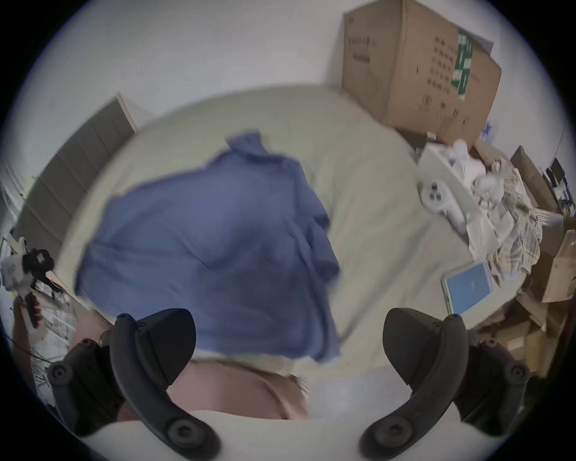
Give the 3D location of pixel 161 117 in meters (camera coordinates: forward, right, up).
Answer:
(0.739, -0.819, 0.735)

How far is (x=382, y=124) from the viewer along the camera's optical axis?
45.1cm

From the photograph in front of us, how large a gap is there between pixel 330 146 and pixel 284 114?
23.8 centimetres

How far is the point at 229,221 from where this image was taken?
26.9cm

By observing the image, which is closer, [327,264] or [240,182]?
[327,264]

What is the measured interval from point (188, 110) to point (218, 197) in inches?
31.64

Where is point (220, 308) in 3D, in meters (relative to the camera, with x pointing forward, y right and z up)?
(0.199, -0.089, -0.103)

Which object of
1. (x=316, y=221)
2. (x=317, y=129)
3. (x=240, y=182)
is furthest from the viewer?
(x=317, y=129)

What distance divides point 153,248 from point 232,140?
312mm

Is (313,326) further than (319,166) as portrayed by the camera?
No

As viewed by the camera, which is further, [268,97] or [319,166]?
[268,97]

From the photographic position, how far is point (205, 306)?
0.20 metres

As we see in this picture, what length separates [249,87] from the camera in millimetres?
766

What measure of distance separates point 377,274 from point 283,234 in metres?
0.15

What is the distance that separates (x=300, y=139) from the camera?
38.5cm

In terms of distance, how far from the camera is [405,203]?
10.93 inches

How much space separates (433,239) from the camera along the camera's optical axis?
23.3cm

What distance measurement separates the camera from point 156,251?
24.9cm

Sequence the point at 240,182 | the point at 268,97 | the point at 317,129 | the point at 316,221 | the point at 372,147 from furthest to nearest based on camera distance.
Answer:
the point at 268,97 → the point at 317,129 → the point at 372,147 → the point at 240,182 → the point at 316,221

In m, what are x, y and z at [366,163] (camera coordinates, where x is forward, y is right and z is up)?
(0.335, 0.174, 0.151)

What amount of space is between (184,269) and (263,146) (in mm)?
319

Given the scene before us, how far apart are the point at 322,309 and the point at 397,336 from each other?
14.0 cm

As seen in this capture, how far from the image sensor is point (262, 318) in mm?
193
